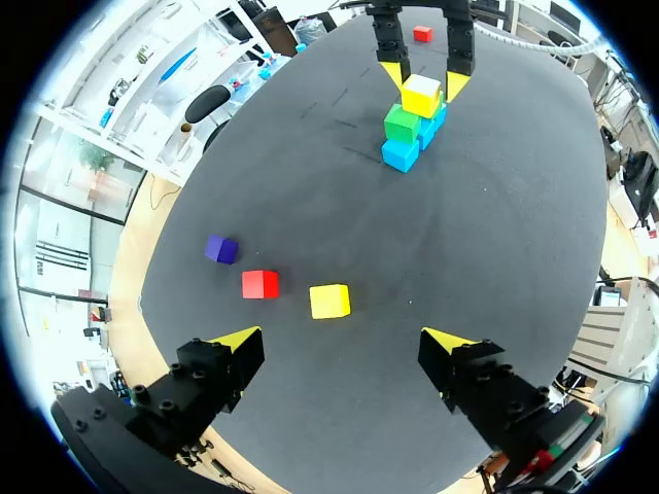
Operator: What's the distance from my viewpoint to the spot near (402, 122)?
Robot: I'd estimate 17.6 centimeters.
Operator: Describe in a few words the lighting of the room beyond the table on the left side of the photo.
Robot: Very bright, partly overexposed
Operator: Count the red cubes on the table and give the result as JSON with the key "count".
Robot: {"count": 2}
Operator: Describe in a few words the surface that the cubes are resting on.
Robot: A dark grey tabletop
